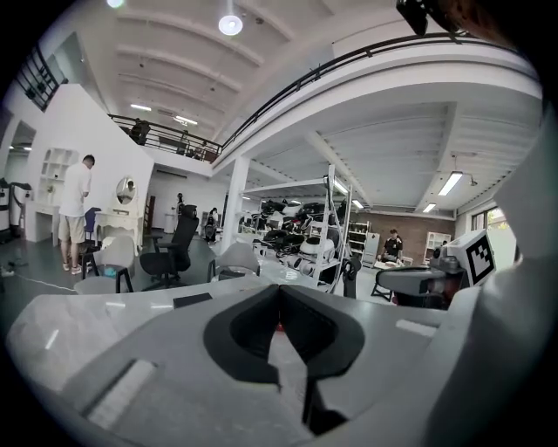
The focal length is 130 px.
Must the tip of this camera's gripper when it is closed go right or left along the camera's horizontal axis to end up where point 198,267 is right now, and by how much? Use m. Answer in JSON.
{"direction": "left", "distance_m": 1.633}

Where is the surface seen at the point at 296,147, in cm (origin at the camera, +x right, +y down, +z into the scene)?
(37.1, -150.9, 252.9)

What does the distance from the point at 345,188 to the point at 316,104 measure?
107.6 cm

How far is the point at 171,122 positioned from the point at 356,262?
9.327 metres

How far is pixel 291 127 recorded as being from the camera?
1.594 meters

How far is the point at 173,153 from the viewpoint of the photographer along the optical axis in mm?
3494

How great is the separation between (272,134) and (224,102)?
5633 mm

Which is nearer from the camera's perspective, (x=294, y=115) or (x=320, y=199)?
(x=294, y=115)

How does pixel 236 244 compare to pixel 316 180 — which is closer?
pixel 316 180

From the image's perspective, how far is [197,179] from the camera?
4.762 meters

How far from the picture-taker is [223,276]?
3.923 ft

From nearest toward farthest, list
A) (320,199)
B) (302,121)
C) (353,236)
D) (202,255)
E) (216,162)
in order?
(302,121)
(320,199)
(202,255)
(216,162)
(353,236)

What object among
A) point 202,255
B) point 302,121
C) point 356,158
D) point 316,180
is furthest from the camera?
point 202,255

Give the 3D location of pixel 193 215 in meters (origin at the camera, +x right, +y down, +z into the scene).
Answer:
(-1.071, -0.066, 1.512)

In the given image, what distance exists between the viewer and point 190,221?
1499mm

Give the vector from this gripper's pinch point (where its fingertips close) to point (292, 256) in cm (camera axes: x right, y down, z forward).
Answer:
(15.4, 35.2, 134.5)

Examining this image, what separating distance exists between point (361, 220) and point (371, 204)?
830 mm

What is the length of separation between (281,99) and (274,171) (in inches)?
78.00

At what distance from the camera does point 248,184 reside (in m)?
5.752

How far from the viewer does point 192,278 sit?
1.859 meters

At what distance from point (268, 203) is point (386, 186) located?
3674mm

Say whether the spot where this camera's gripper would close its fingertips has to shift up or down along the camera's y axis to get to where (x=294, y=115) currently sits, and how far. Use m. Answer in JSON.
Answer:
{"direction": "up", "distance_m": 1.460}

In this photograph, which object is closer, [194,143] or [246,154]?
[246,154]

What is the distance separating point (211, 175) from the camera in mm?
4495

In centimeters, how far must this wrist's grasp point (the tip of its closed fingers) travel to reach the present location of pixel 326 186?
122.8

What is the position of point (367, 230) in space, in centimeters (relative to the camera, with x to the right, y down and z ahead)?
(355.8, 42.0, 466.1)

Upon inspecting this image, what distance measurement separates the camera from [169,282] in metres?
1.359
